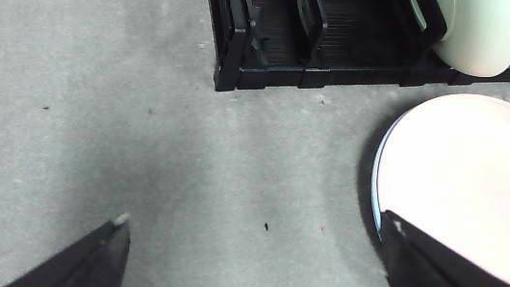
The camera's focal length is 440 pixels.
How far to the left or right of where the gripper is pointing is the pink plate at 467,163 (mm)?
183 millimetres to the right
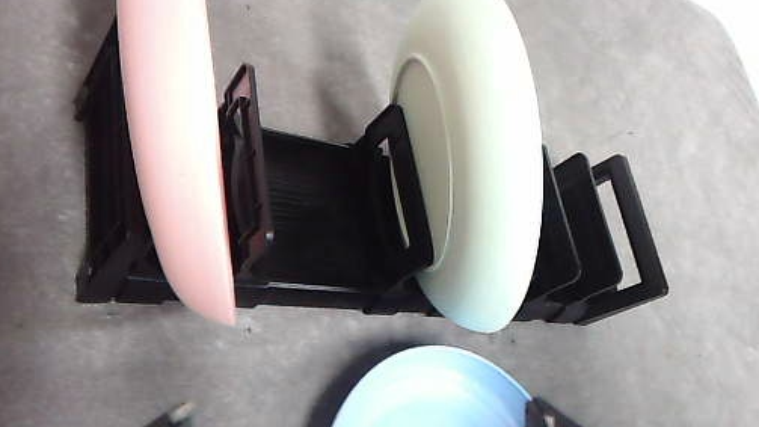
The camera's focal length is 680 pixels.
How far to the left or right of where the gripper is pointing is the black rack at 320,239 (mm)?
26 millimetres to the left
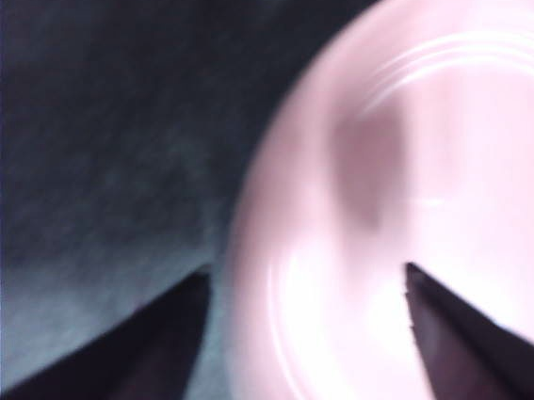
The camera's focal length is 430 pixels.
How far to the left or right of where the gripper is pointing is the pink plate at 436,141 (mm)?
52 millimetres to the right
